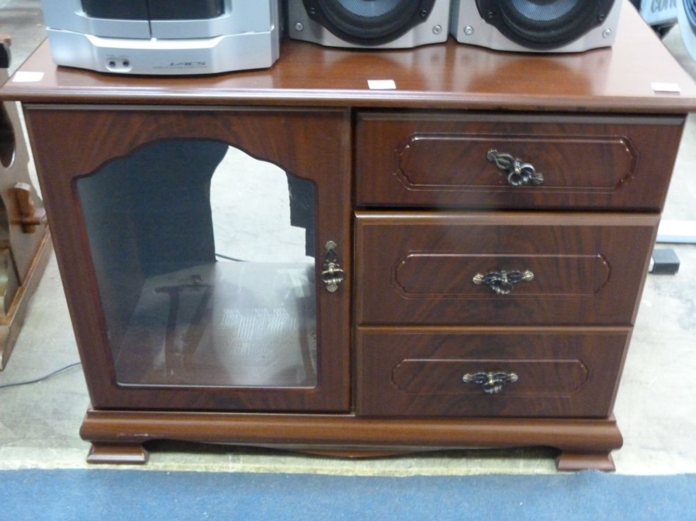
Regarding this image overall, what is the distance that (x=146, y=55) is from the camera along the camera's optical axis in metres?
0.79

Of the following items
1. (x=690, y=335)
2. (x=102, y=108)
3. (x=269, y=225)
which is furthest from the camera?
(x=690, y=335)

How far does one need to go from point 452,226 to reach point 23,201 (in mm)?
872

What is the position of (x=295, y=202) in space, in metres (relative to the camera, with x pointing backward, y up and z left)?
(-0.90, 0.07, 0.07)

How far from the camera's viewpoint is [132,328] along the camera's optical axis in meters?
1.05

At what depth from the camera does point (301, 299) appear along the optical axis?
1015 mm

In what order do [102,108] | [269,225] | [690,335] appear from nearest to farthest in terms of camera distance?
[102,108], [269,225], [690,335]

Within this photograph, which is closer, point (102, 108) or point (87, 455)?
point (102, 108)

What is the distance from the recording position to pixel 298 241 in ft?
3.08

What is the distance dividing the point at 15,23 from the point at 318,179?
7.65ft

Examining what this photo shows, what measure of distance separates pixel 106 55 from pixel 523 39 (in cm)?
49

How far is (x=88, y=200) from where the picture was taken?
0.89 metres

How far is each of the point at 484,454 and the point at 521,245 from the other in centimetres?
38

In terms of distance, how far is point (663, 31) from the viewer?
1853 millimetres

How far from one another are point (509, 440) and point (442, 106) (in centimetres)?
52

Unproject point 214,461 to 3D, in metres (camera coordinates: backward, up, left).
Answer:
(-1.09, -0.30, 0.20)

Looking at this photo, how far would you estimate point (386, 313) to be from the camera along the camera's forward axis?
3.08 ft

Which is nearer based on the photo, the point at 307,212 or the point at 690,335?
the point at 307,212

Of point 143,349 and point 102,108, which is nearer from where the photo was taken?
point 102,108

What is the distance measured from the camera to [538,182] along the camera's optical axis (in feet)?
2.74

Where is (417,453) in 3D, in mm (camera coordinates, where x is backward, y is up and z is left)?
(-1104, -296, -106)

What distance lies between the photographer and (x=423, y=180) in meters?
0.84

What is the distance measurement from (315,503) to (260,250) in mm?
372
